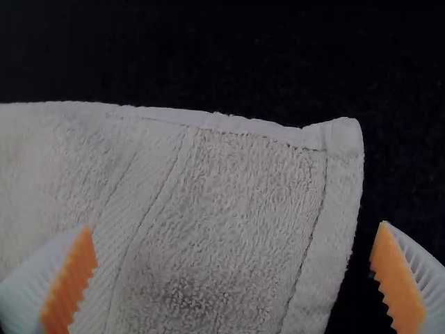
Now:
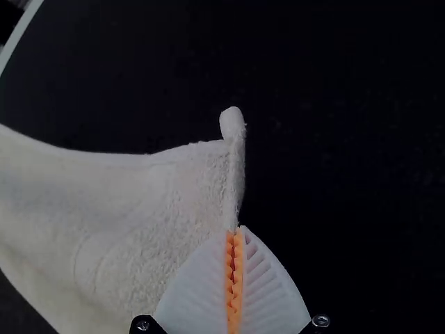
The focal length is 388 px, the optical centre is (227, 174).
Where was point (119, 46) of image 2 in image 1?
out of view
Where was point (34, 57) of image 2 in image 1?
out of view
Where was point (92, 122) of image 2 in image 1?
out of view
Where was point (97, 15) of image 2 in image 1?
out of view
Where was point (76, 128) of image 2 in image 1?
out of view
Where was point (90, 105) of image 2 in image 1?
out of view
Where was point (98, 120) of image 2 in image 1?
out of view
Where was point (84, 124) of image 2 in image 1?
out of view
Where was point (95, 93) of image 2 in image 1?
out of view
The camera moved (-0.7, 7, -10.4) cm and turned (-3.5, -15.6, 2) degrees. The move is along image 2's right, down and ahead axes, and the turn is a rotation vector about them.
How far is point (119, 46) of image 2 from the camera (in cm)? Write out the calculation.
Match in image 1: out of view, so can't triangulate
Estimated depth ≈ 36.0 cm
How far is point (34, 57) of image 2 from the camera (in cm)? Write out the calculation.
Match in image 1: out of view, so can't triangulate
Estimated depth ≈ 51.6 cm
